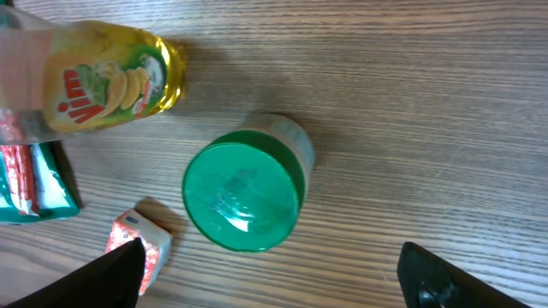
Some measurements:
1. If the robot shifts sideways to the camera's right, does it go toward or away from the small red-and-white carton at (132, 226)?
Away from.
2. If one sentence says the small red-and-white carton at (132, 226) is not left of centre and another says the small red-and-white carton at (132, 226) is not right of centre, which sentence is correct, the first or the second?
The second.
